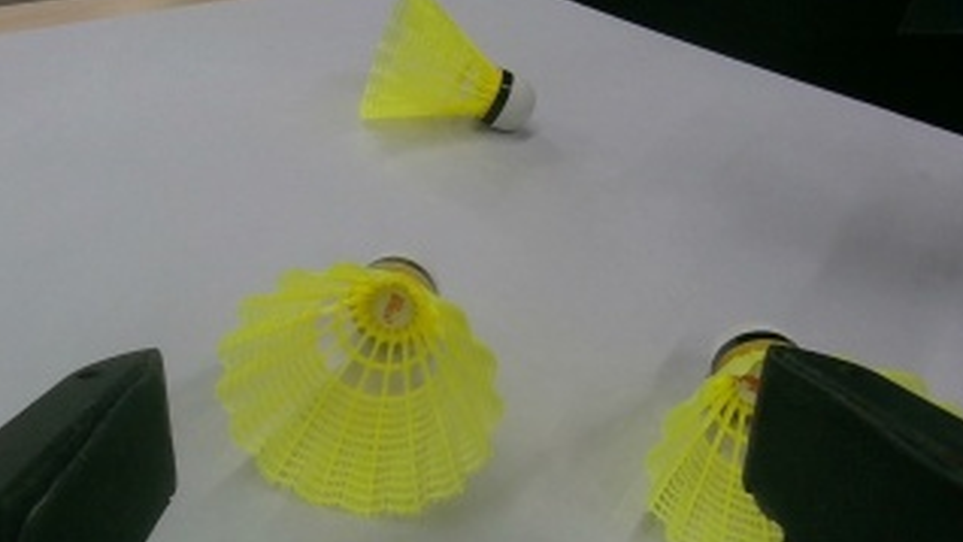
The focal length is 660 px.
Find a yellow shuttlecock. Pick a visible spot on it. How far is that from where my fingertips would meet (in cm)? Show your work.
Where the fingertips would meet: pixel (450, 379), depth ≈ 11.4 cm
Yellow shuttlecock: pixel (355, 389), depth ≈ 18.9 cm
Forward = object depth − fingertip depth = 18.9 − 11.4 = 7.5 cm
Right of the fingertips ≈ -2.1 cm
Down from the fingertips ≈ 0.8 cm
Straight-line distance = √(forward² + right² + down²) = √(7.5² + (-2.1)² + 0.8²) = 7.8 cm
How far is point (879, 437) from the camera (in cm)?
7.1
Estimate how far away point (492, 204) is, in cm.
28.2
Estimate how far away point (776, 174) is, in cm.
33.3
